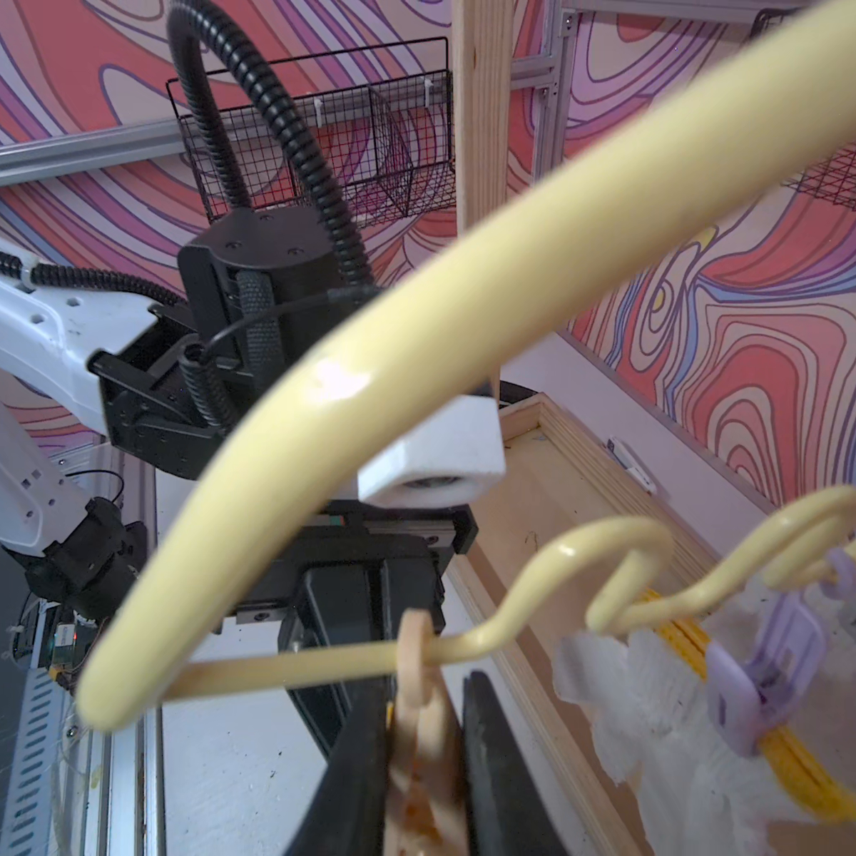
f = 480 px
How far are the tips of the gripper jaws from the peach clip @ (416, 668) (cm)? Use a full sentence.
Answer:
The distance separating the peach clip @ (416, 668) from the fingertips is 2.5 cm.
